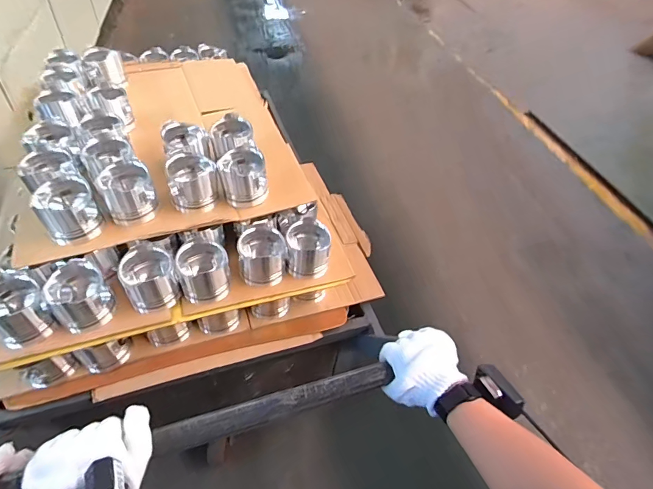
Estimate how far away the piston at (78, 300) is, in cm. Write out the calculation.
Opposite edges: (66, 262), (103, 324)
Real span ≈ 12.4 cm
Span in the image = √((103 - 66)² + (324 - 262)²) = 72 px
Focal length ≈ 390 px
Distance = focal length · real span / span in the image = 390 · 12.4 / 72 = 67.2 cm
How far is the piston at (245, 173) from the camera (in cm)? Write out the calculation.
Opposite edges: (242, 145), (242, 208)
Real span ≈ 12.3 cm
Span in the image = 208 - 145 = 63 px
Distance = focal length · real span / span in the image = 390 · 12.3 / 63 = 76.1 cm
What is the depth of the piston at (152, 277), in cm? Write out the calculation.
Opposite edges: (139, 243), (155, 310)
Real span ≈ 12.5 cm
Span in the image = √((155 - 139)² + (310 - 243)²) = 69 px
Distance = focal length · real span / span in the image = 390 · 12.5 / 69 = 70.7 cm
